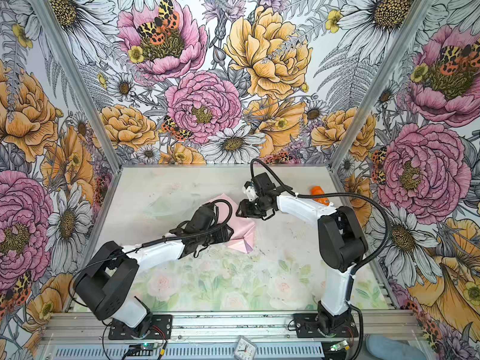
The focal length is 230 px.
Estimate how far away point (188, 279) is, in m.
0.856
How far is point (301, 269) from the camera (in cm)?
87.9
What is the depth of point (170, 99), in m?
0.996
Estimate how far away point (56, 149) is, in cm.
81.6
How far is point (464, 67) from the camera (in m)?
0.625
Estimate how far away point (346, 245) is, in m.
0.526
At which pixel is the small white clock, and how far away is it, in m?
(244, 349), 0.696 m
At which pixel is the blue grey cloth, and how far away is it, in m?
(378, 347), 0.696 m
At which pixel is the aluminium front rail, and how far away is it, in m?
(189, 328), 0.765 m
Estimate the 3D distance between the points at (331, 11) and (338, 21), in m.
0.046
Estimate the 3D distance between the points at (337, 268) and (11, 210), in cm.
86.3
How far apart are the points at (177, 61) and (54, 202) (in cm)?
68.9
